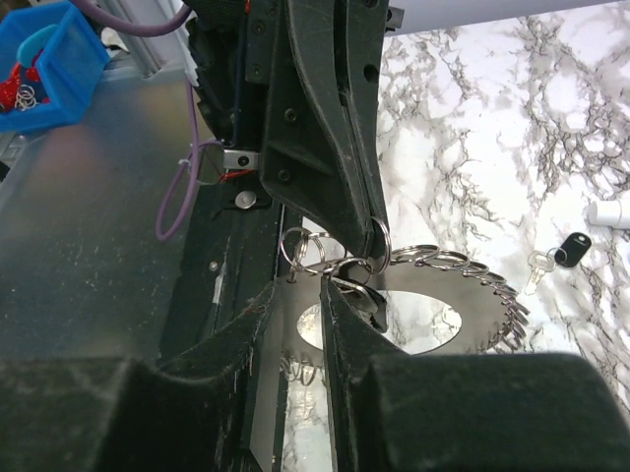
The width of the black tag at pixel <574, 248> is 2 cm.
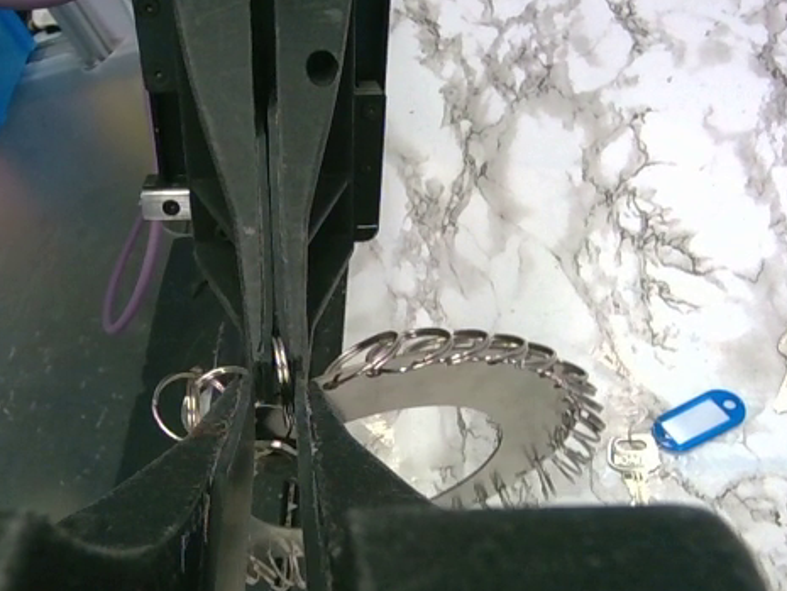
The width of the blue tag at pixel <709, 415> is 2 cm.
